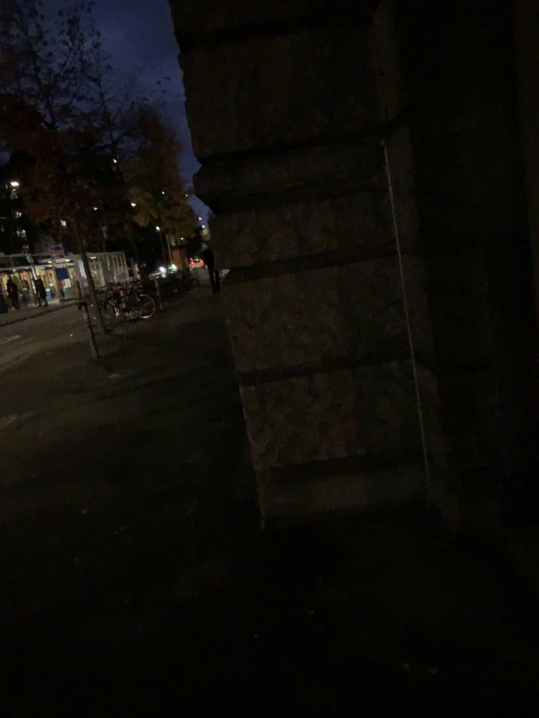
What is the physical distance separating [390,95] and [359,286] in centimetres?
85

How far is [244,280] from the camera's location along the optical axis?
2.80 metres

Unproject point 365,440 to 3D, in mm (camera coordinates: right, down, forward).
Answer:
(480, 443, 2977)

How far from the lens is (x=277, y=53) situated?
2637 mm

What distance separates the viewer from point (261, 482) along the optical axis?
3.03 m

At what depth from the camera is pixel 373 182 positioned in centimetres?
273

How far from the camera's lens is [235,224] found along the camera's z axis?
2756mm

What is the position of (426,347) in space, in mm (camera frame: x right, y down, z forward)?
(682, -14, 2580)

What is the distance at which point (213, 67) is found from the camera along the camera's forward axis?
2646mm

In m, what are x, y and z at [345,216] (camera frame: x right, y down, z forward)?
(0.35, -0.62, 2.76)

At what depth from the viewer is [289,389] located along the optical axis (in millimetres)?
2926

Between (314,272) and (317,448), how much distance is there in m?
0.87

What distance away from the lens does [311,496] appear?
119 inches

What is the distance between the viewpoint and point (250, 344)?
2.85 meters

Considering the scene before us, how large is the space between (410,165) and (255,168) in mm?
719
